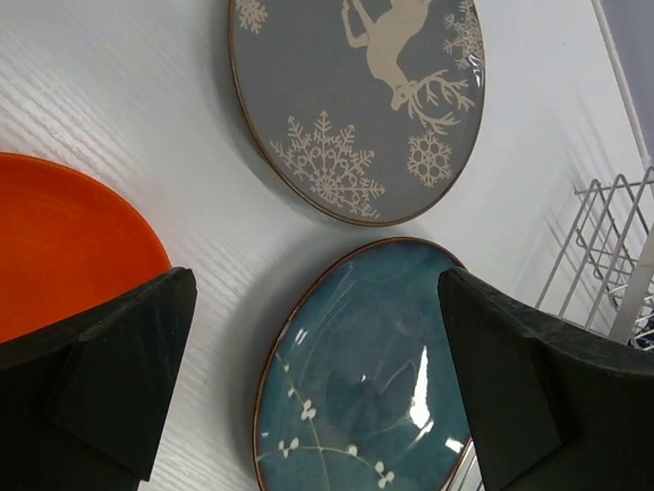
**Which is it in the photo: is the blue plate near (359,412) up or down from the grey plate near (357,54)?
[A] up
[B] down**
B

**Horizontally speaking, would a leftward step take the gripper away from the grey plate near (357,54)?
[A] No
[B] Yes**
B

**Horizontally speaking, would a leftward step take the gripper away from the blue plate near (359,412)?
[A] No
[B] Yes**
B

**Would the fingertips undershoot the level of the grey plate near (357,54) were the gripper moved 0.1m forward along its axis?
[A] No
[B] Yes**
B

